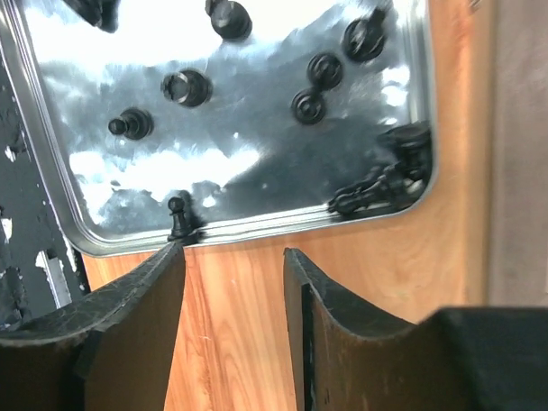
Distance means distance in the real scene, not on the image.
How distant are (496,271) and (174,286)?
131 millimetres

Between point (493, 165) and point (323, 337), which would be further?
point (493, 165)

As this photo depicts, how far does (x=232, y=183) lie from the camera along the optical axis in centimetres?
19.0

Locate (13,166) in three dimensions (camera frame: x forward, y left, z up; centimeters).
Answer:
(20.2, 14.3, 2.2)

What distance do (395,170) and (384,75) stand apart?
42 millimetres

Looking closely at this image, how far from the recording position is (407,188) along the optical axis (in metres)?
0.179

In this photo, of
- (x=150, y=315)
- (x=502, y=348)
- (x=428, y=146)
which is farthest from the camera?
(x=428, y=146)

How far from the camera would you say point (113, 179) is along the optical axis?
0.644ft

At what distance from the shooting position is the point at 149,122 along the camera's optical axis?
18.6 cm

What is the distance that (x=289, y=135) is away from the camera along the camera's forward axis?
18.1cm

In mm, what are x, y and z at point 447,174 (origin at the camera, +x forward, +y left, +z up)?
(181, -79, 14)

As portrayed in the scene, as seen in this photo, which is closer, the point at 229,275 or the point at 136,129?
the point at 136,129

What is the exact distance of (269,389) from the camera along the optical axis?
0.222 meters

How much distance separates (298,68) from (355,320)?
12.7cm

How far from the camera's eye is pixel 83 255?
0.691 ft

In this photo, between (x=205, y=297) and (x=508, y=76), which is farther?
(x=205, y=297)

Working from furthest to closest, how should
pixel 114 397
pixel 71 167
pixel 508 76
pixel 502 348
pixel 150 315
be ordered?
pixel 71 167, pixel 508 76, pixel 150 315, pixel 114 397, pixel 502 348

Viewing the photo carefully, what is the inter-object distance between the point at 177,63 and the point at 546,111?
0.152m

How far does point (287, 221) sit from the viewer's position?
0.191 meters

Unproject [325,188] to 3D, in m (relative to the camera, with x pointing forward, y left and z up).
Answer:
(0.186, -0.024, 0.008)

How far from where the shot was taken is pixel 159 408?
107 millimetres

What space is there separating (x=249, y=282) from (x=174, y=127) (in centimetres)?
8.9

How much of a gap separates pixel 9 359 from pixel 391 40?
0.172m
